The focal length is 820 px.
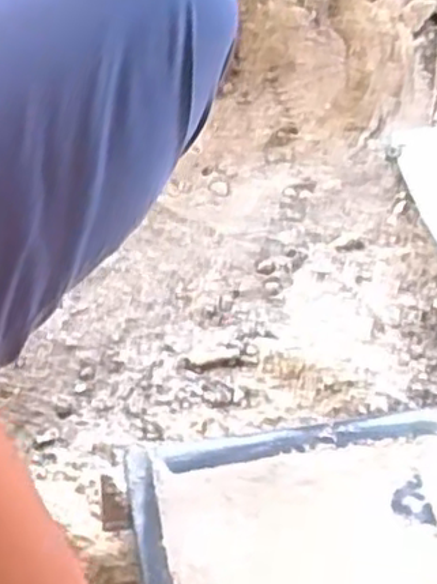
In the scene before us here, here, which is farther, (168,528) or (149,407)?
(149,407)

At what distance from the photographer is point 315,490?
56.6cm

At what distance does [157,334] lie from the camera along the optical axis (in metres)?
0.73

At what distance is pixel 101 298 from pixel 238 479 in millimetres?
251

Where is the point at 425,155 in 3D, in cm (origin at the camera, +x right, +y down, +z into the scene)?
(21.0, -14.0, 85.0)

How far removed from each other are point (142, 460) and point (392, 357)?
28.9 centimetres

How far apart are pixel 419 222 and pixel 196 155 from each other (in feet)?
0.75

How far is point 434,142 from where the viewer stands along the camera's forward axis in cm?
85.4

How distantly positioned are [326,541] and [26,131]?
344 millimetres

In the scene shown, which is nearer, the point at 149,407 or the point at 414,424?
the point at 414,424

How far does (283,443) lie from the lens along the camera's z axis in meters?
0.58

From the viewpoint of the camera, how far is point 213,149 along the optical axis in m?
0.83

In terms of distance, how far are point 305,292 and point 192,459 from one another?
0.26 m

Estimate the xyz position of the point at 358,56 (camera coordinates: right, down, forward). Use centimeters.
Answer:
(15.6, -26.2, 90.7)

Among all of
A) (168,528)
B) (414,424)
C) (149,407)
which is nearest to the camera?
(168,528)

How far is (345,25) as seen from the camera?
0.92 metres

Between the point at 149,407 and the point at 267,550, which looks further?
the point at 149,407

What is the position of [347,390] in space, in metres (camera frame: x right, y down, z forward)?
(0.109, 0.083, 0.725)

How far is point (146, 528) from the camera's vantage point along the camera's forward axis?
1.766ft

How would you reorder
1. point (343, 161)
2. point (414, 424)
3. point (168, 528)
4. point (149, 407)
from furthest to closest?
1. point (343, 161)
2. point (149, 407)
3. point (414, 424)
4. point (168, 528)

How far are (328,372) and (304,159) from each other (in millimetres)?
235

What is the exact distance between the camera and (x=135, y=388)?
70.5 cm

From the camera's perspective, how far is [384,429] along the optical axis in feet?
1.94
